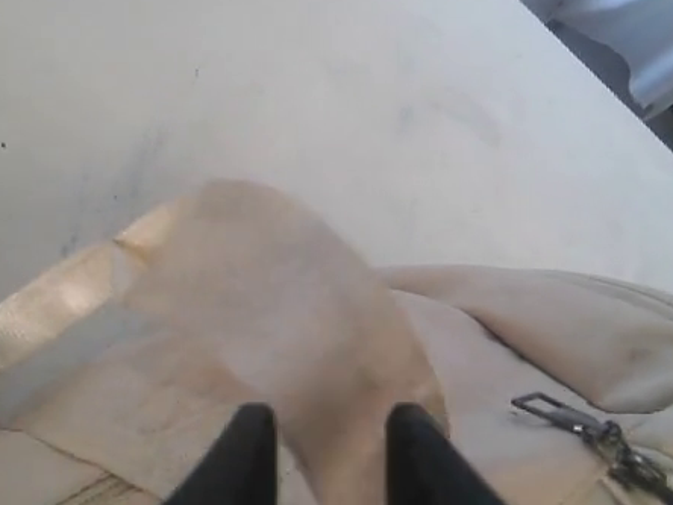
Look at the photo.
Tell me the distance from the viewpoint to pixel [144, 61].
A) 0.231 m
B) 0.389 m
B
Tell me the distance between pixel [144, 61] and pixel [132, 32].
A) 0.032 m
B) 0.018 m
B
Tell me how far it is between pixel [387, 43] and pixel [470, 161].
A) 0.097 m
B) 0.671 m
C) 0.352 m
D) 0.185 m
A
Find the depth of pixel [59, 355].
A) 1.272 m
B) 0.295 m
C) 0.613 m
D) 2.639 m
B
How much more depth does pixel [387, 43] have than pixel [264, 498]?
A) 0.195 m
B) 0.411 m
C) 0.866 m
B
